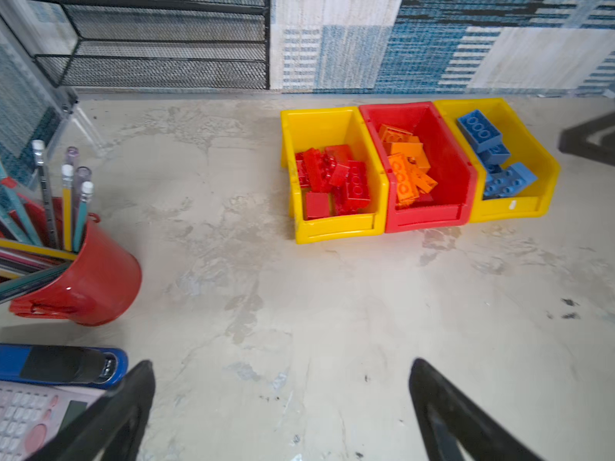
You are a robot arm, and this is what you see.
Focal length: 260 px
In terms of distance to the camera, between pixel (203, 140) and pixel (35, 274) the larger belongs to pixel (203, 140).
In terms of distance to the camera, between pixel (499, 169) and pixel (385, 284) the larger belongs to pixel (499, 169).
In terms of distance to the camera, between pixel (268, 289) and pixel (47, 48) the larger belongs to pixel (47, 48).
